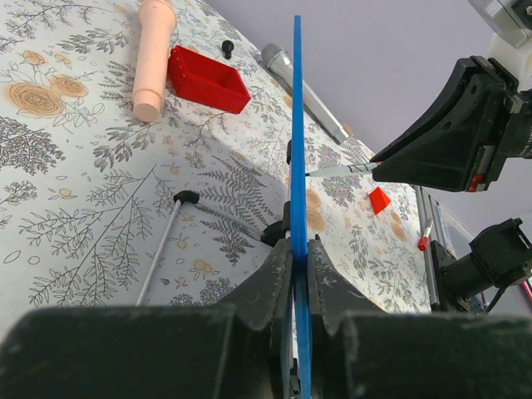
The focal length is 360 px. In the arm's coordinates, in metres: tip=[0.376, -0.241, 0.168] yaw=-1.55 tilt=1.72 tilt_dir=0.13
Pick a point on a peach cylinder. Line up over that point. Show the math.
Peach cylinder: at (154, 58)
Going straight down, the gripper lands at: (152, 383)
Error right in the image ≈ -0.122 m
Error up in the image ≈ 0.317 m
Image right, in the arm's axes = (cos(yaw), sin(yaw)) = (cos(-1.55), sin(-1.55)) = (0.021, -1.000)
Image up, in the arm's axes = (-sin(yaw), cos(yaw)) = (1.000, 0.021)
Move = error right * image right + error up * image up = -0.122 * (0.021, -1.000) + 0.317 * (1.000, 0.021) = (0.314, 0.129) m
Target = tip + move = (0.376, -0.241) + (0.314, 0.129) = (0.690, -0.112) m
Distance to move = sqrt(0.314^2 + 0.129^2) = 0.339 m
Lined up before moving (within 0.02 m)? 0.339 >= 0.02, so no
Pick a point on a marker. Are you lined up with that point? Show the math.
Marker: at (362, 168)
Going straight down, the gripper lands at: (152, 383)
Error right in the image ≈ 0.093 m
Error up in the image ≈ 0.176 m
Image right, in the arm's axes = (cos(yaw), sin(yaw)) = (cos(-1.55), sin(-1.55)) = (0.021, -1.000)
Image up, in the arm's axes = (-sin(yaw), cos(yaw)) = (1.000, 0.021)
Move = error right * image right + error up * image up = 0.093 * (0.021, -1.000) + 0.176 * (1.000, 0.021) = (0.178, -0.089) m
Target = tip + move = (0.376, -0.241) + (0.178, -0.089) = (0.554, -0.330) m
Distance to move = sqrt(0.178^2 + (-0.089)^2) = 0.199 m
Lined up (within 0.02 m)? 0.199 >= 0.02, so no
